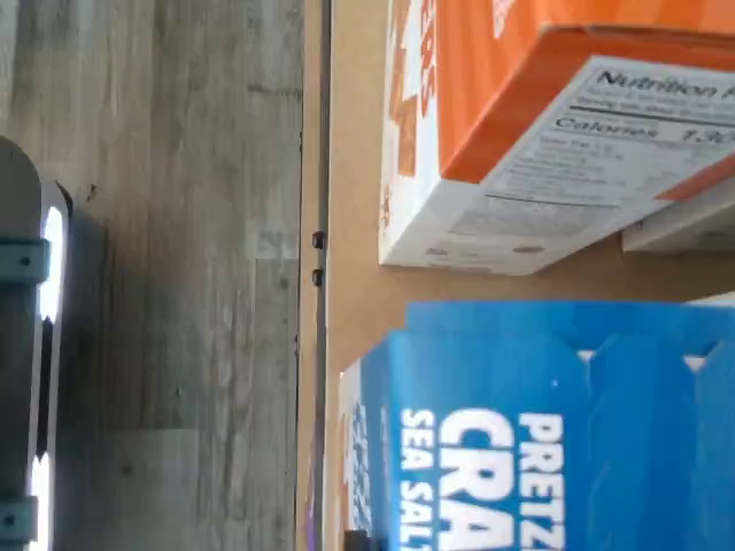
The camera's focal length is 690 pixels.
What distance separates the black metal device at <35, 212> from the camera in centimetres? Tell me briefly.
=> It's about 67.7 cm away.
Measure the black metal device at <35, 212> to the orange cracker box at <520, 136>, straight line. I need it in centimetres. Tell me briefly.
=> Straight line: 63.6 cm.
